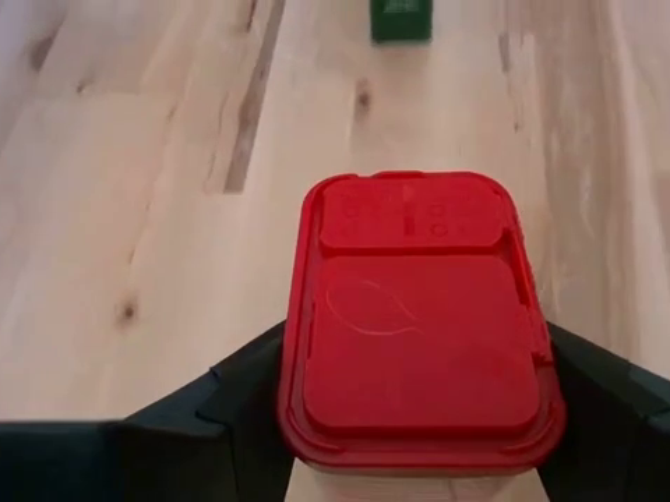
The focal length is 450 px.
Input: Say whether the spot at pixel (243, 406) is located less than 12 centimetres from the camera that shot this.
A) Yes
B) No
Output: A
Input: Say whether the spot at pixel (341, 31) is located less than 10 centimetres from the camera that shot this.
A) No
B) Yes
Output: A
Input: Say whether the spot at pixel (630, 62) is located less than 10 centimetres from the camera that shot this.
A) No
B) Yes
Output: A
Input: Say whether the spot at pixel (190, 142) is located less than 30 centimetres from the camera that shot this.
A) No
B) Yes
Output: B
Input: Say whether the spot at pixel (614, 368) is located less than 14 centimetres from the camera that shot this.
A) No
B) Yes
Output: B
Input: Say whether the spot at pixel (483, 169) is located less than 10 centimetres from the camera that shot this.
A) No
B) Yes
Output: A
